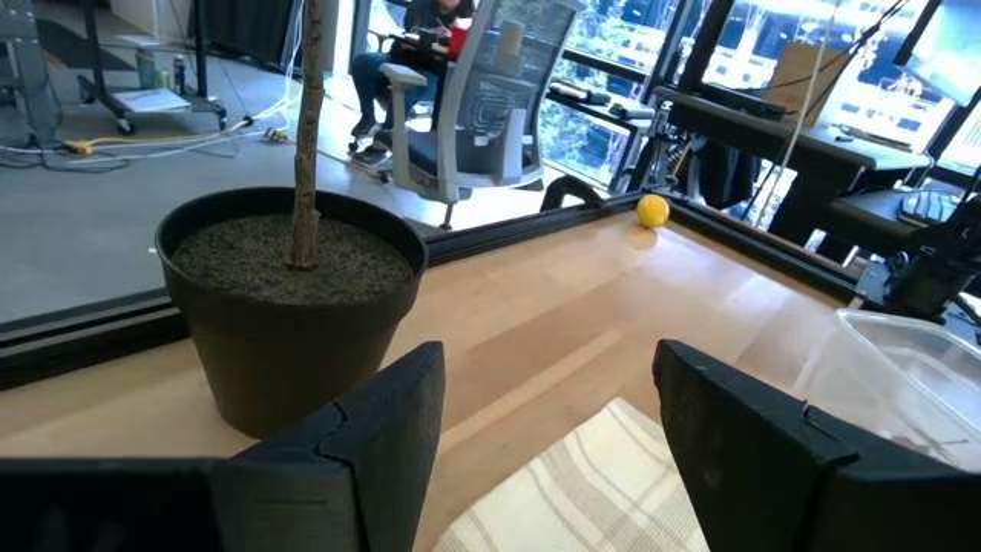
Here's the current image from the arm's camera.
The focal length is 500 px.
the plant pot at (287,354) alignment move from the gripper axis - Left: 3.8 inches, down: 1.7 inches.
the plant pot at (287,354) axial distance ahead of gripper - 3.3 inches.
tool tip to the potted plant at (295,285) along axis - 4.1 inches.
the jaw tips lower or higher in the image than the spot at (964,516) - Higher.
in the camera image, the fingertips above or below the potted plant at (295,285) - Below.
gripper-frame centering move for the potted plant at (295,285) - Left: 3.8 inches, down: 0.8 inches.
